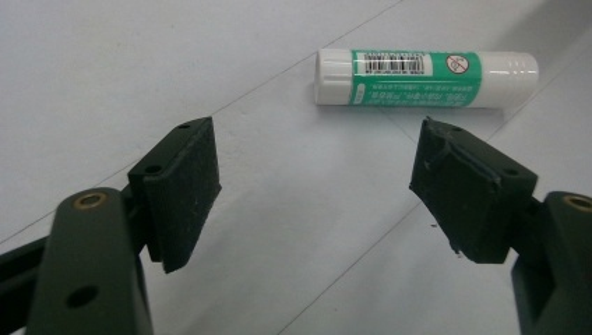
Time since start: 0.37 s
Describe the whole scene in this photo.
A white tube with a green label, which looks like a glue stick, lies on its side on a pale surface marked with thin dark lines. Two black gripper fingers reach in from the left and right, with an open gap between them. The tube is beyond the fingers and isn't being held.

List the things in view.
glue stick, two black gripper fingers, pale lined surface

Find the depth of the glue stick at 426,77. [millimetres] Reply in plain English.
Around 130mm.

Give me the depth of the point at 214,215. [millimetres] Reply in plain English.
126mm or so.

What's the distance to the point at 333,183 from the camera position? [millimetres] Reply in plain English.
Maybe 134mm.

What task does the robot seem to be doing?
Probably reaching to pick up a glue stick

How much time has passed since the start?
0.37 s

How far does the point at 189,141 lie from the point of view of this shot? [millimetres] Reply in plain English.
The depth is 87mm.

